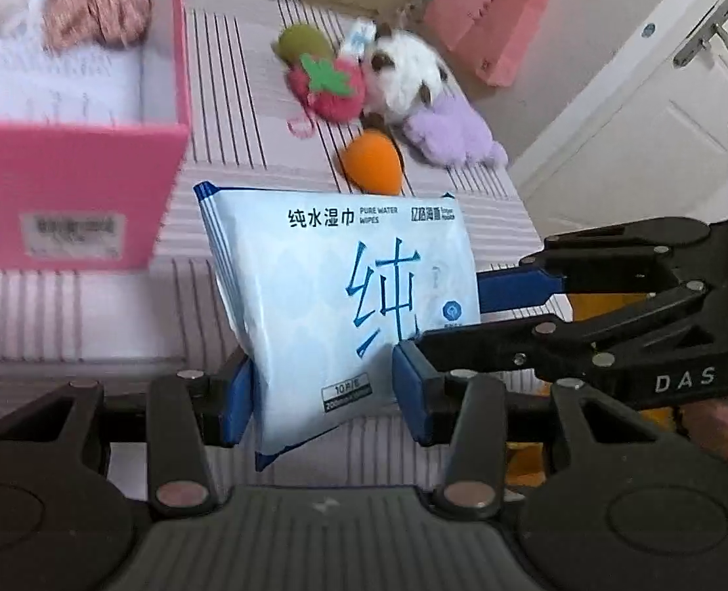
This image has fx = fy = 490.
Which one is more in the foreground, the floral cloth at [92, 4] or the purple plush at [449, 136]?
The floral cloth, by the look of it.
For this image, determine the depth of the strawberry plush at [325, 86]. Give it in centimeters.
Around 36.5 centimeters.
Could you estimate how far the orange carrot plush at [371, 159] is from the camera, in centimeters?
About 34.5 centimeters from the camera.
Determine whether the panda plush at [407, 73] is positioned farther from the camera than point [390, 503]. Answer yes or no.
yes
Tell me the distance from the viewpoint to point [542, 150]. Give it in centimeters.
I'd say 105.3 centimeters.
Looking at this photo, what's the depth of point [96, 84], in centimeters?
That's 28.3 centimeters.
